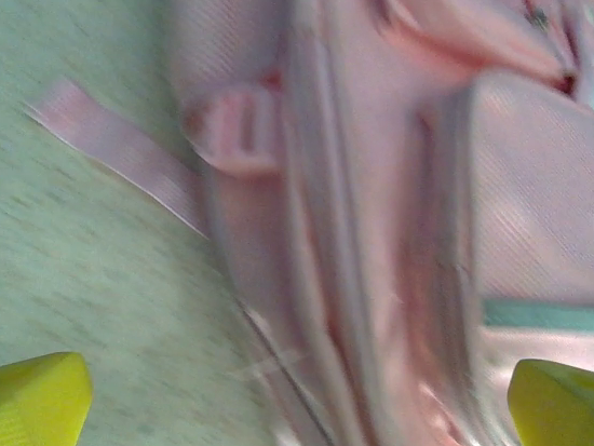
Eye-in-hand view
### Let me check the distance from point 235,431 to the bag at 379,185.
A. 59.1 inches
B. 12.3 inches
C. 27.0 inches
D. 5.6 inches
D

### Let me check the distance from point 5,147 to point 94,440.
A. 8.5 inches
B. 5.3 inches
B

### Let me check the distance from point 523,122 to point 355,12.
A. 5.6 inches
B. 10.4 inches
C. 3.0 inches
D. 19.4 inches
C

### Let me check the distance from point 254,213 to point 84,111.
A. 2.6 inches
B. 4.2 inches
C. 10.7 inches
D. 6.7 inches
B

